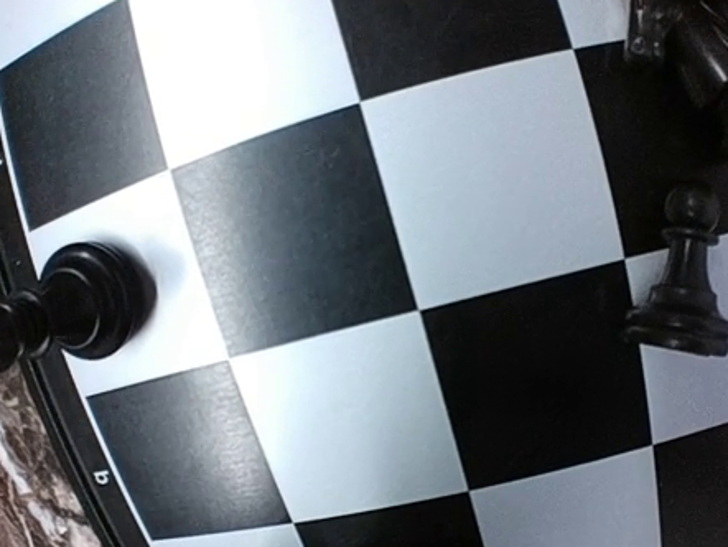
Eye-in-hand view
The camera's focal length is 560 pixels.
Of the two, pixel (x=40, y=396) and pixel (x=60, y=318), the one nearest the camera is pixel (x=60, y=318).
Measured point to point, pixel (x=625, y=302) and pixel (x=60, y=318) are 83 millimeters apart.
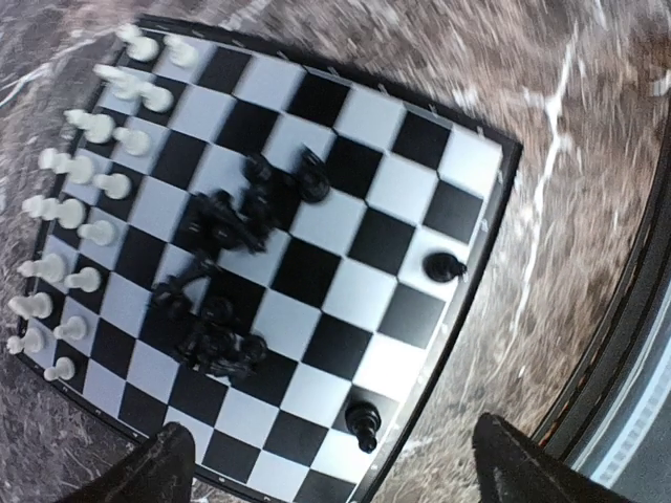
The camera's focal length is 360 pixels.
Measured point to point, pixel (x=409, y=199) and pixel (x=383, y=341) are 79 millimeters apart.
